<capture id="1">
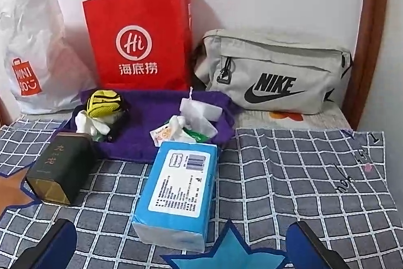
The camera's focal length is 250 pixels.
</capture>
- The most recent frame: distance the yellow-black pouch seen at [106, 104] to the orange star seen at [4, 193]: 27.8 centimetres
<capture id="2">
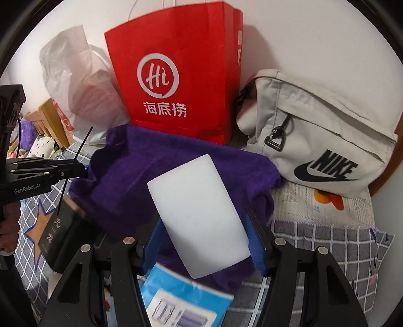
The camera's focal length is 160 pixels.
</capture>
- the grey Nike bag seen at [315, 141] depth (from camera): 18.6 centimetres
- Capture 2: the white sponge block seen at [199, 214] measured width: 4.8 centimetres
